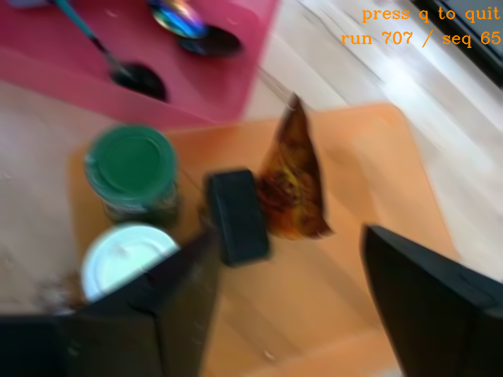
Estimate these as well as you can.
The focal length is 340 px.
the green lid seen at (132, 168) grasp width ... 44 mm.
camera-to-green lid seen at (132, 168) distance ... 174 mm.
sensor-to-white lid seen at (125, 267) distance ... 159 mm.
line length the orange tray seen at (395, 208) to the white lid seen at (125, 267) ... 247 mm.
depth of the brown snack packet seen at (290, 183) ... 217 mm.
